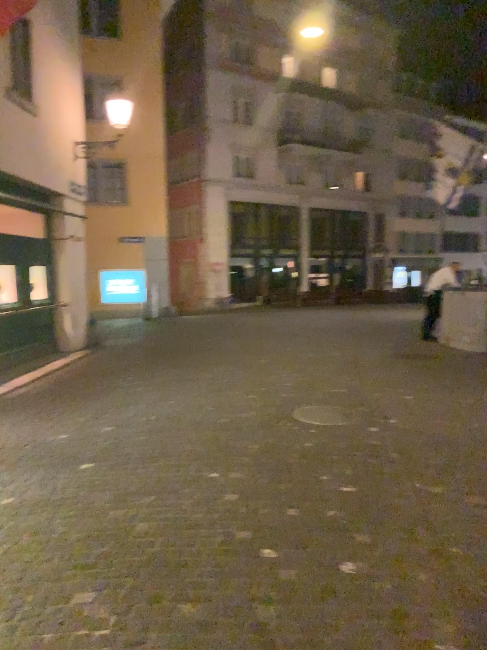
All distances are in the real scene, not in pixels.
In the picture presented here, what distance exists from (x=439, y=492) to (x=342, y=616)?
1.61 meters

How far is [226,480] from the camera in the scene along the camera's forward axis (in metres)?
3.93

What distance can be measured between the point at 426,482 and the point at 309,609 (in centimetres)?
177

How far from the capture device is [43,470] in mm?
4312

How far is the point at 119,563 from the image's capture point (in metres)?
2.85

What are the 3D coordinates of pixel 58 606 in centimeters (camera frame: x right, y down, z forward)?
(-85, 134, 250)

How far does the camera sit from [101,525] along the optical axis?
3295mm

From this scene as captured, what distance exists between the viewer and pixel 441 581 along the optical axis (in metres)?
2.70

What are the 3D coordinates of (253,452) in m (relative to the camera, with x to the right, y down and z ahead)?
(0.09, 1.12, 4.49)

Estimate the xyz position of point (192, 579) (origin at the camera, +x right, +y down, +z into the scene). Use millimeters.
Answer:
(-248, 1300, 2688)

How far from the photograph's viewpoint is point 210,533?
315cm

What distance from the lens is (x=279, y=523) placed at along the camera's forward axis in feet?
10.7

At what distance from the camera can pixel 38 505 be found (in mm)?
3658

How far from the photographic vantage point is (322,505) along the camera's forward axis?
3.53 metres
